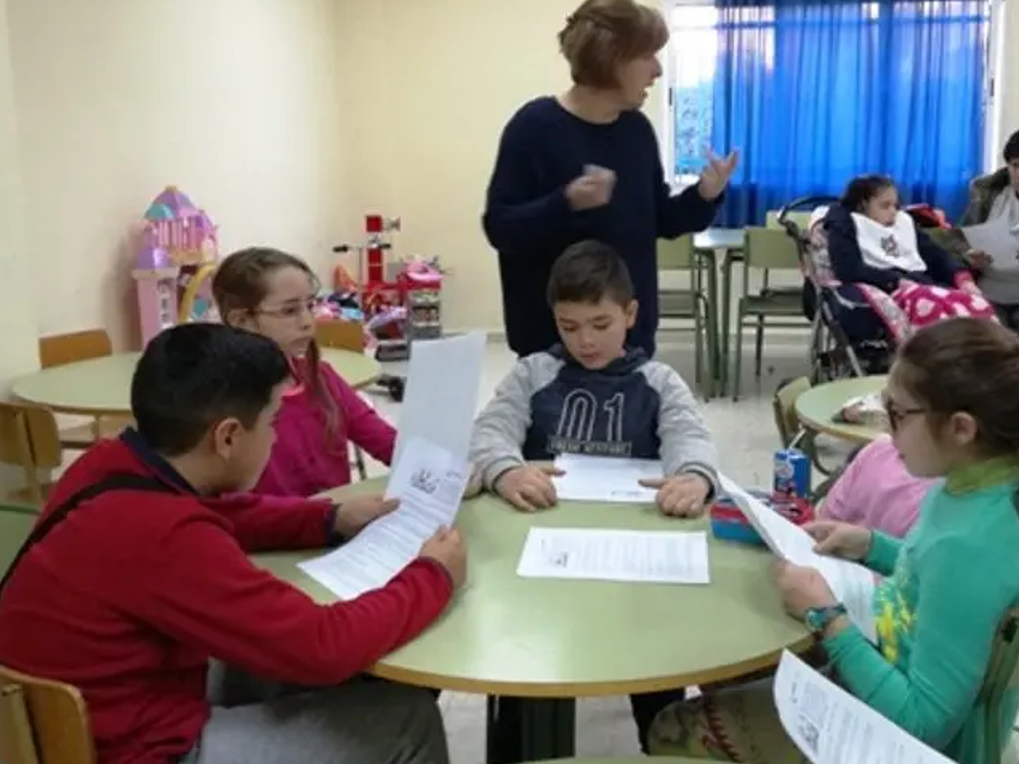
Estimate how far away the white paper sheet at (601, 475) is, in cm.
212.1
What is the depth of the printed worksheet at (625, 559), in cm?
173.8
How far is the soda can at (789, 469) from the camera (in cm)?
203.3
